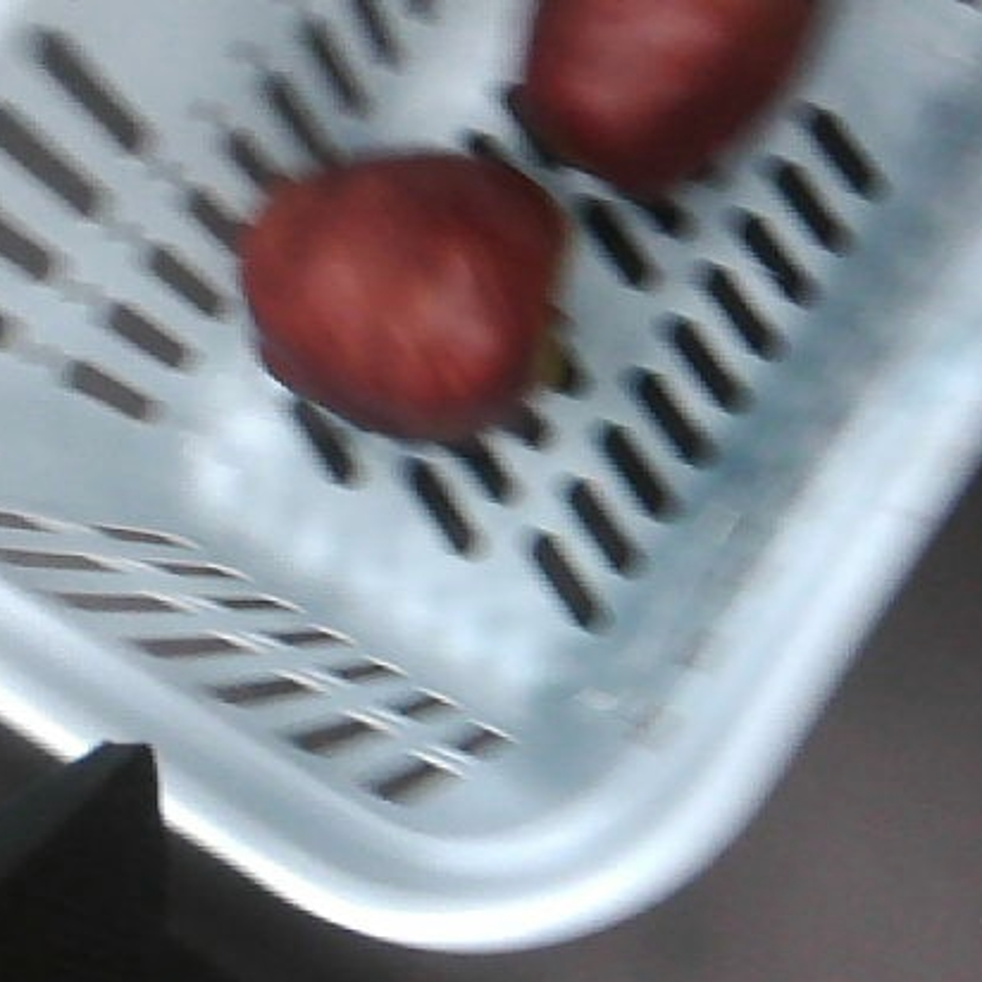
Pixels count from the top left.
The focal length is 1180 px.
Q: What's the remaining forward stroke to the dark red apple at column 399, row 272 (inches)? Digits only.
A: 7.0
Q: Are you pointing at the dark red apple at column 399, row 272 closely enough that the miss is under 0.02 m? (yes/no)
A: no
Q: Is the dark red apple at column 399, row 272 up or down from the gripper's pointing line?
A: up
